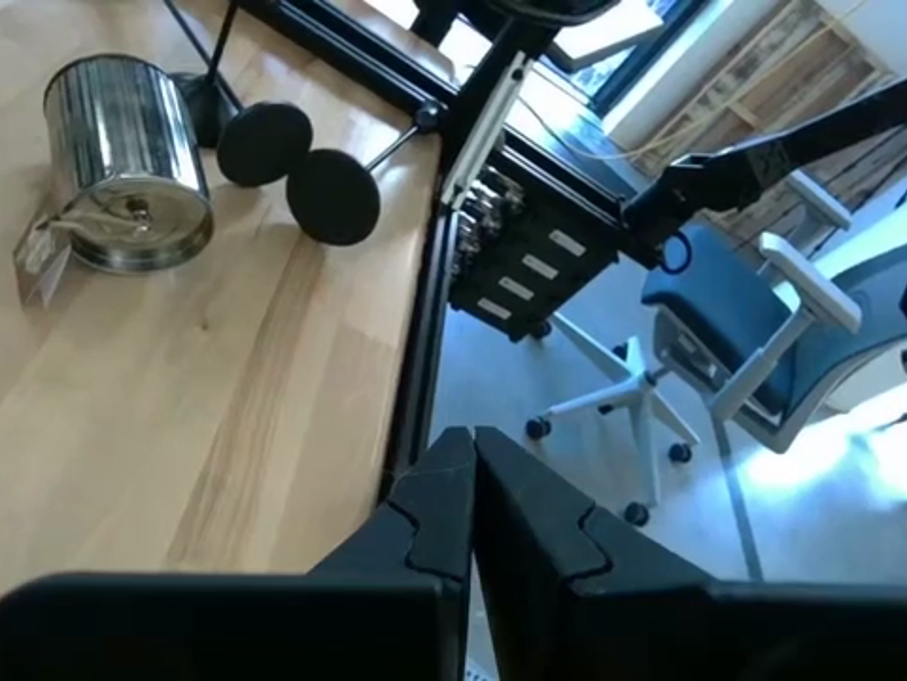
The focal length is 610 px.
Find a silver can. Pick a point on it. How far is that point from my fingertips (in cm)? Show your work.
Where the fingertips would meet: pixel (466, 453), depth: about 11.0 cm
Silver can: pixel (129, 186), depth: about 29.2 cm
Forward = object depth - fingertip depth = 29.2 - 11.0 = 18.2 cm
Right of the fingertips: about -14.5 cm
Down from the fingertips: about -9.6 cm
Distance = sqrt(forward^2 + right^2 + down^2) = sqrt(18.2^2 + (-14.5)^2 + (-9.6)^2) = 25.2 cm
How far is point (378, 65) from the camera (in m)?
0.604
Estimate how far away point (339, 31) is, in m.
0.605
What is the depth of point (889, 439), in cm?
314.3
